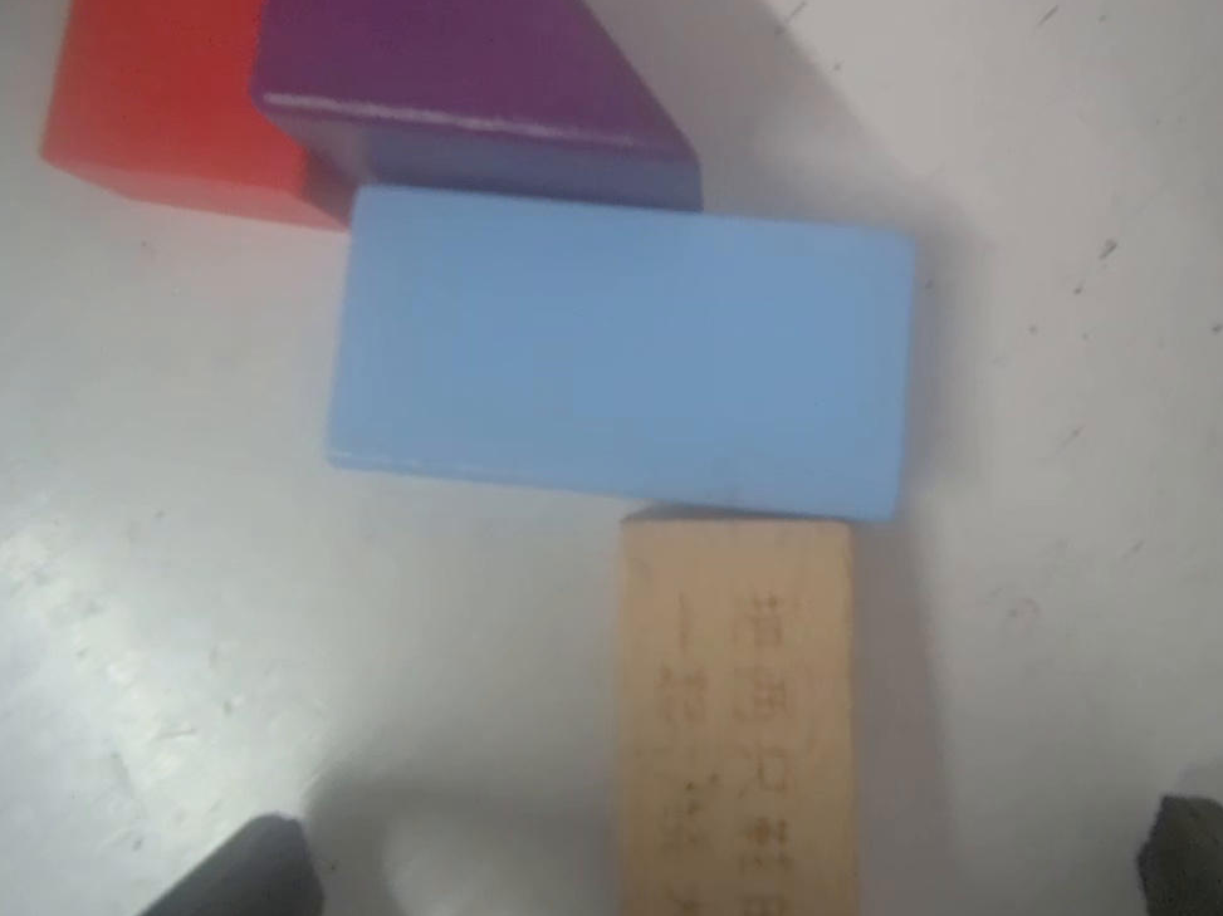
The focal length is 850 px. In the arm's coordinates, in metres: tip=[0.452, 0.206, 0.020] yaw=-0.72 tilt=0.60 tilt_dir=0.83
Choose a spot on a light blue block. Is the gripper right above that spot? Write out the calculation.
Light blue block: at (601, 349)
Where the gripper would land: (670, 828)
Error right in the image ≈ -0.007 m
Error up in the image ≈ 0.049 m
Image right, in the arm's axes = (cos(yaw), sin(yaw)) = (cos(-0.72), sin(-0.72)) = (0.752, -0.659)
Image up, in the arm's axes = (-sin(yaw), cos(yaw)) = (0.659, 0.752)
Move = error right × image right + error up × image up = -0.007 × (0.752, -0.659) + 0.049 × (0.659, 0.752) = (0.027, 0.041) m
Target = tip + move = (0.452, 0.206) + (0.027, 0.041) = (0.479, 0.247) m
Length of the move = √(0.027² + 0.041²) = 0.049 m
Lined up (within 0.02 m)? 0.049 ≥ 0.02, so no
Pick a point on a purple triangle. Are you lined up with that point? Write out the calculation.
Purple triangle: at (441, 67)
Where the gripper would land: (670, 828)
Error right in the image ≈ -0.022 m
Error up in the image ≈ 0.072 m
Image right, in the arm's axes = (cos(yaw), sin(yaw)) = (cos(-0.72), sin(-0.72)) = (0.752, -0.659)
Image up, in the arm's axes = (-sin(yaw), cos(yaw)) = (0.659, 0.752)
Move = error right × image right + error up × image up = -0.022 × (0.752, -0.659) + 0.072 × (0.659, 0.752) = (0.031, 0.069) m
Target = tip + move = (0.452, 0.206) + (0.031, 0.069) = (0.483, 0.275) m
Length of the move = √(0.031² + 0.069²) = 0.076 m
Lined up (within 0.02 m)? 0.076 ≥ 0.02, so no
